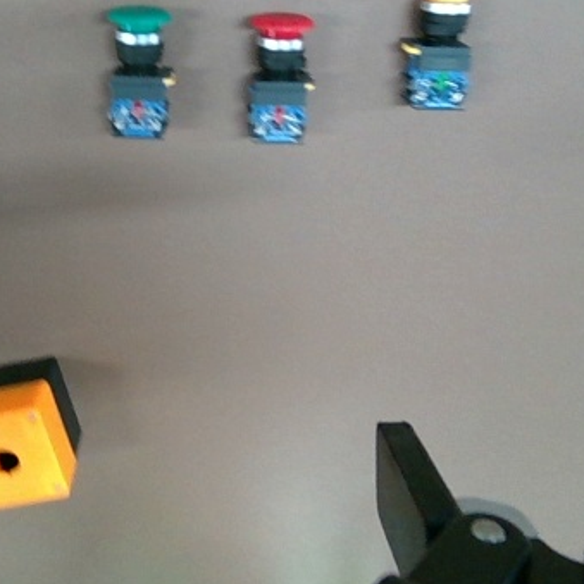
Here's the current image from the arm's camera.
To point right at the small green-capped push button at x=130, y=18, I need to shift 1.7 inches to the left and 5.3 inches up.
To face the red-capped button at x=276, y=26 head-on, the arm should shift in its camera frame up.
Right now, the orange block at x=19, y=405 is 12.8 inches from the gripper tips.
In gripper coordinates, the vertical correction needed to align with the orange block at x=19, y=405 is 4.6 inches down.
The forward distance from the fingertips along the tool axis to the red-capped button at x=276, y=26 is 9.6 inches.
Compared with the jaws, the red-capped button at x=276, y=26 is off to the right.
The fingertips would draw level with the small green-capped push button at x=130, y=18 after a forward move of 9.6 inches.
